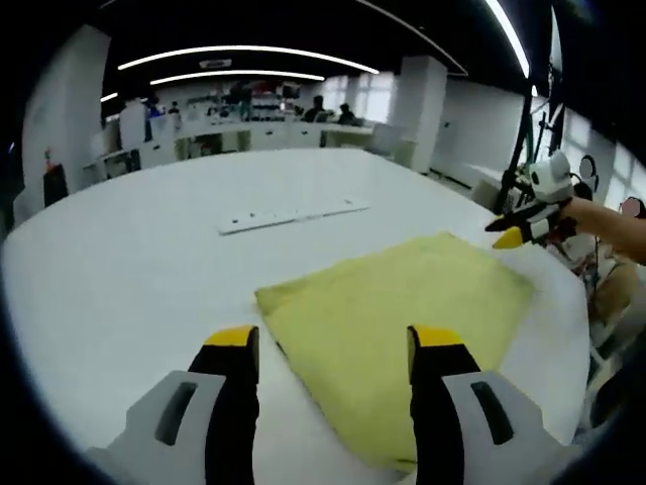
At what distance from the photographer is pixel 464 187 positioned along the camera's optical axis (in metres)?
4.021

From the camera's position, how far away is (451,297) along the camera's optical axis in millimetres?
231

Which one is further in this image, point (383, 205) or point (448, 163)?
point (448, 163)

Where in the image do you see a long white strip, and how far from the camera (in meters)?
(286,214), 0.366 meters

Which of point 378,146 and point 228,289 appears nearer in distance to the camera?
point 228,289

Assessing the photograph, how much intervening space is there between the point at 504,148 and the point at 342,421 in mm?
4982

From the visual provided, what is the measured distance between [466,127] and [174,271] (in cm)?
528.4

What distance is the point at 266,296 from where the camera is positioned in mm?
202

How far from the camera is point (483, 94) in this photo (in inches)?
117.19

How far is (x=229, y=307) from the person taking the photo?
19.2cm

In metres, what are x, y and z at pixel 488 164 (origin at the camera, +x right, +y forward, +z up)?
(3.311, 3.460, 1.547)

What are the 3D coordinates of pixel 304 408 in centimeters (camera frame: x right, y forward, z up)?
(-2.1, 12.2, -12.9)

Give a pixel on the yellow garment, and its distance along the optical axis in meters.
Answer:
(399, 323), 0.194 meters

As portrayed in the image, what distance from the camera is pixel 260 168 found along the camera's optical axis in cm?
58.7

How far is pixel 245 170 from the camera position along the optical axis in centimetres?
56.1

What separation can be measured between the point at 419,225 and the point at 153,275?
45.0 cm

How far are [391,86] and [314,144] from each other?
381.1cm

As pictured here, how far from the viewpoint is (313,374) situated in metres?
0.142

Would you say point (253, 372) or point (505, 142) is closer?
point (253, 372)

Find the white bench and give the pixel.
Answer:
(131, 273)
